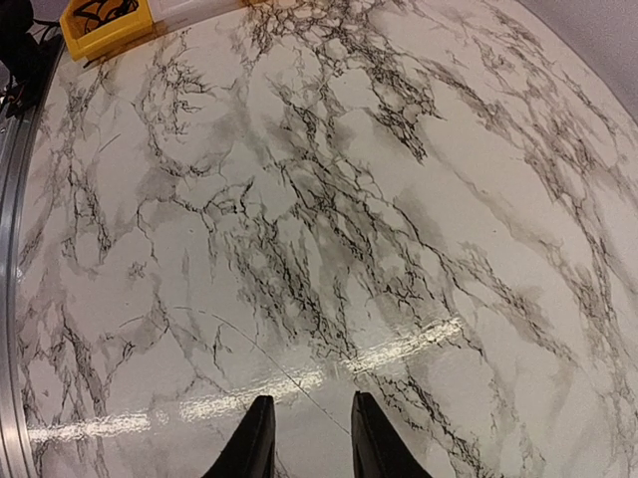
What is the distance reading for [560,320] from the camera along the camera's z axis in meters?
0.20

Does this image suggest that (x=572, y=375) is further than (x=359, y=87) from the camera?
No

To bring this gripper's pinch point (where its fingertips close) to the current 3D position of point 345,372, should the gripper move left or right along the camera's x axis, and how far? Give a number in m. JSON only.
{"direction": "right", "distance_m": 0.020}

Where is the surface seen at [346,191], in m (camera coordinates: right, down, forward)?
(0.027, -0.033, 0.252)

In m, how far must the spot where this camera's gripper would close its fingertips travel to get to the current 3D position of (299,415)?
0.12

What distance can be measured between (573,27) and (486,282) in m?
0.42

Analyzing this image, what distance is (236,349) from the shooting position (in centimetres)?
21.2

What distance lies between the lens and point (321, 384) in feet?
0.65

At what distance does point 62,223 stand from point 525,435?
0.41 m

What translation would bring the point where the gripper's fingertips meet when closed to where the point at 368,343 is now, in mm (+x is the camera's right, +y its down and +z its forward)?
(35, 15, 114)

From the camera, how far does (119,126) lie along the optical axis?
303 mm

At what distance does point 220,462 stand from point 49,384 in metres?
0.25

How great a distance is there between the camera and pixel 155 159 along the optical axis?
0.28 metres

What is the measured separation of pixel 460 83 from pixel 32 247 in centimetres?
44.7

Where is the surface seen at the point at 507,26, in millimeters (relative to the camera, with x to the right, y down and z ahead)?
(259, -275, 341)

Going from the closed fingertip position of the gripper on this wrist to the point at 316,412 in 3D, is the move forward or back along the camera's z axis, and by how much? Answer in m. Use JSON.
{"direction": "forward", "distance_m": 0.099}

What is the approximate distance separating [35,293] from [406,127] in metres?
0.36

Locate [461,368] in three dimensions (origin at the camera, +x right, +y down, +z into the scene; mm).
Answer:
(97, 85, 195)

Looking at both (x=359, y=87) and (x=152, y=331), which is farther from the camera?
(x=359, y=87)

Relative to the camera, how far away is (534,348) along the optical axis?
0.639 feet

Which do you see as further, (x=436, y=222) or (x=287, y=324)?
(x=436, y=222)

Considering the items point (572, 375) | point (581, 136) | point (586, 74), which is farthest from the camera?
point (586, 74)

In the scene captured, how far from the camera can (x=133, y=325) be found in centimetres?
22.1

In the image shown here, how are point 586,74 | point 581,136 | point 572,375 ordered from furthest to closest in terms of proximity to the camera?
1. point 586,74
2. point 581,136
3. point 572,375

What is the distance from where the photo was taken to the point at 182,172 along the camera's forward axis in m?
0.27

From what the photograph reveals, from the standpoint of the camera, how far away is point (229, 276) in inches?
9.13

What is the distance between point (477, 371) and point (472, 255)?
8.1cm
